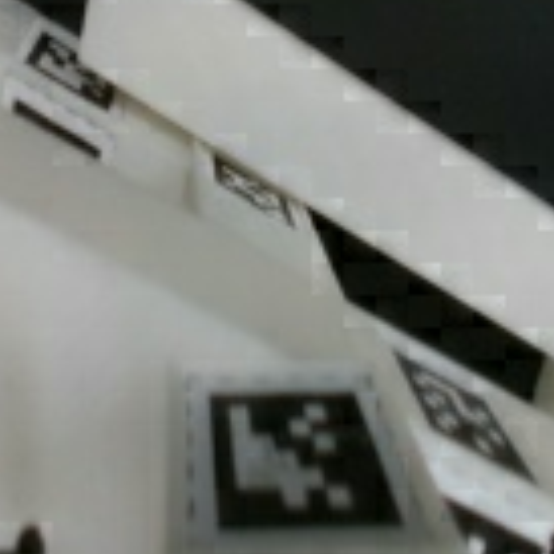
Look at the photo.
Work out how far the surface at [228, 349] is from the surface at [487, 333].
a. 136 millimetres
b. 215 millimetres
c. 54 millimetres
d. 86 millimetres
a
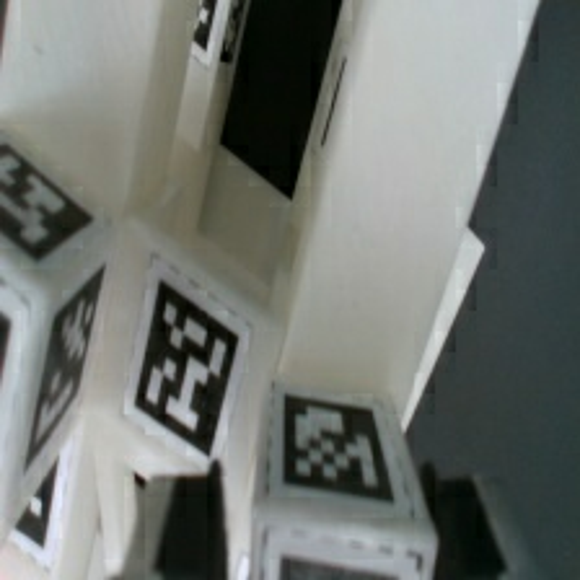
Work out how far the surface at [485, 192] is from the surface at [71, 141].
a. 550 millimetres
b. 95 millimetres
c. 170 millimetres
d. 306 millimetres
c
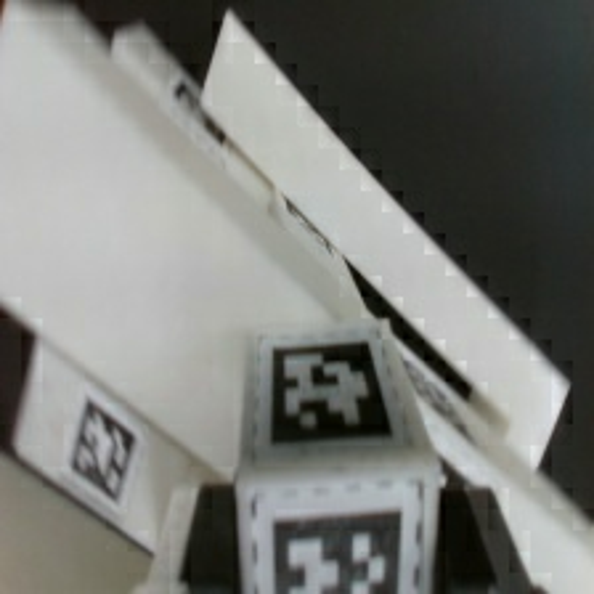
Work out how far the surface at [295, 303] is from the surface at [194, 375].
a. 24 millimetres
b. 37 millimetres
a
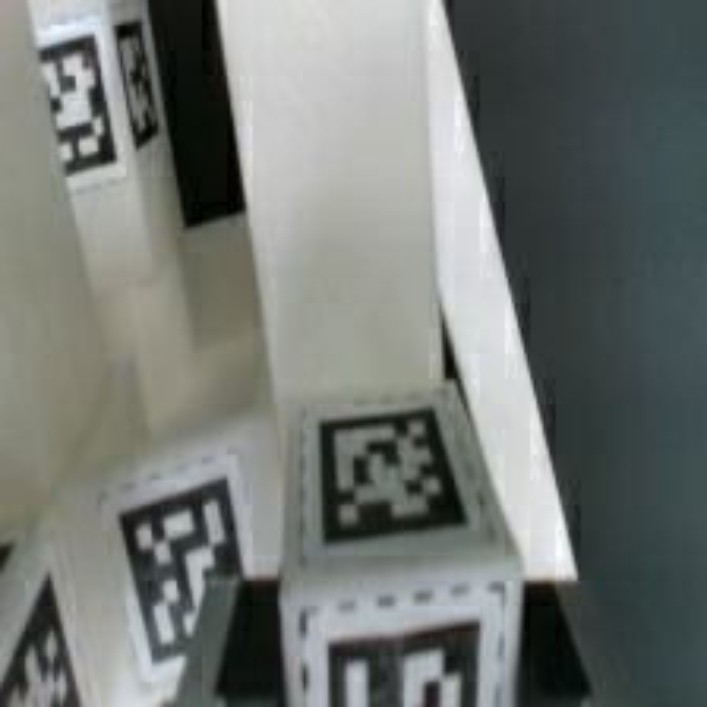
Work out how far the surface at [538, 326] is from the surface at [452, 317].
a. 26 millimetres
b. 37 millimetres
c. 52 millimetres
c
